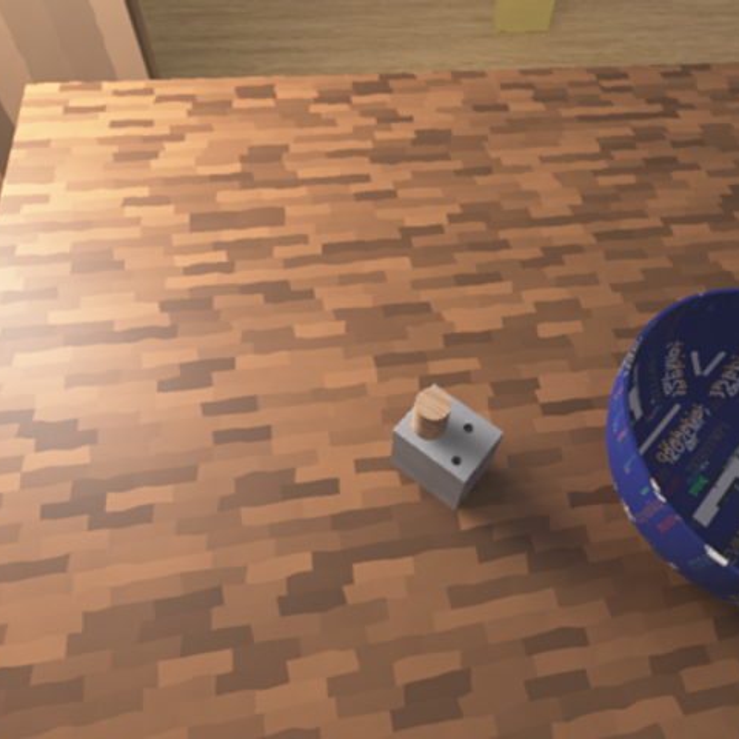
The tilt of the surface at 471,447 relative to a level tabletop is 0°.
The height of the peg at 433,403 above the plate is 34 millimetres.
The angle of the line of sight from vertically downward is 32°.
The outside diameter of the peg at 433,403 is 26 millimetres.
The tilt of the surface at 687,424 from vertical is 90°.
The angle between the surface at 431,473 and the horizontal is 90°.
